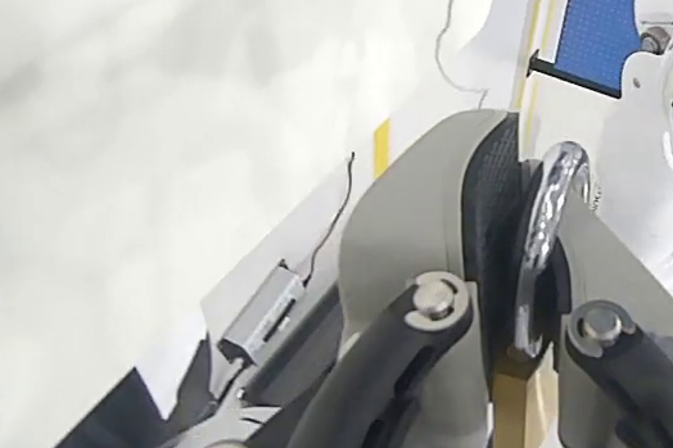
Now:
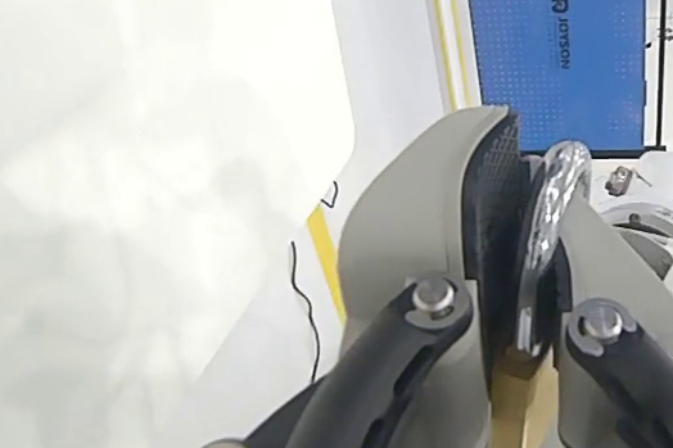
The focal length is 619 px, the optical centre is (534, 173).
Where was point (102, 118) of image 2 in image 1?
out of view
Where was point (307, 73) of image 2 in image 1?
out of view
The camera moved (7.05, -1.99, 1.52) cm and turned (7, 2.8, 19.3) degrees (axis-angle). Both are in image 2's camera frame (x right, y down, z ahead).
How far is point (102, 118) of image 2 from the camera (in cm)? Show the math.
Match in image 1: out of view, so can't triangulate
Depth ≈ 32.6 cm
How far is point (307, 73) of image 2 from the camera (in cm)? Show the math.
Match in image 1: out of view, so can't triangulate
Depth ≈ 56.4 cm
